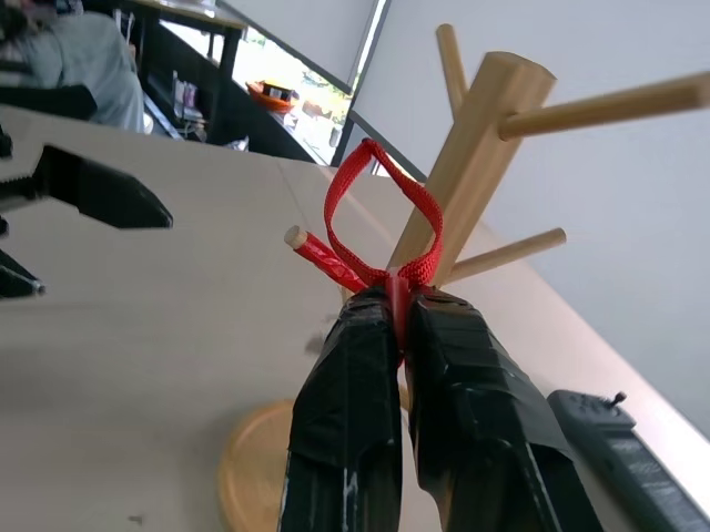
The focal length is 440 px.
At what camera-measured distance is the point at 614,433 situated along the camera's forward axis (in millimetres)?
416

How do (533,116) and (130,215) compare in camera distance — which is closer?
(533,116)

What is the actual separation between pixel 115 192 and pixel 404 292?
17.7cm

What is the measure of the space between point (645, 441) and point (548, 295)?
271 millimetres

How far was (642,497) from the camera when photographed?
0.372 meters

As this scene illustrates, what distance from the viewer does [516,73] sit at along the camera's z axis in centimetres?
14.9

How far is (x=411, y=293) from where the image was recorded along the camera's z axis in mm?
92

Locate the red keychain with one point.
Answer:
[383, 227]

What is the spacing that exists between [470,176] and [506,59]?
0.042m

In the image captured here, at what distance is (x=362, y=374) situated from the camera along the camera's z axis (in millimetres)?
64

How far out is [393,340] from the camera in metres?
0.073

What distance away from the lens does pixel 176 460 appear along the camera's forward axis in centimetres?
26.9

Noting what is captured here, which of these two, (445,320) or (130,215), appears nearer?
(445,320)

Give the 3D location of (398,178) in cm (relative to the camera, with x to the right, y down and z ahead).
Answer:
(1.6, -2.8, 14.1)

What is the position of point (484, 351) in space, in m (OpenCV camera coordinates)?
(0.021, 0.013, 0.066)

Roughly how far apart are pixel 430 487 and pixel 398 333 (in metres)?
0.028

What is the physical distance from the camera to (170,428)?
284 millimetres
